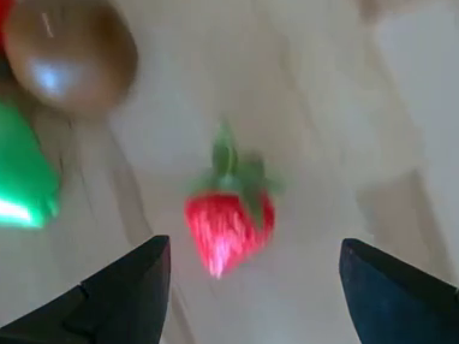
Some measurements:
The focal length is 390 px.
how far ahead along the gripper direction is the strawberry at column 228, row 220 Still 0.024 metres.
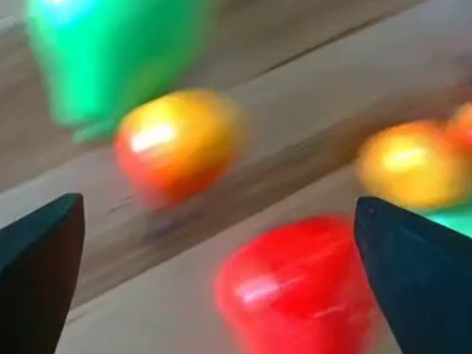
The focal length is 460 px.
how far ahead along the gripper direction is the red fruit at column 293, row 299 Still 0.024 metres.
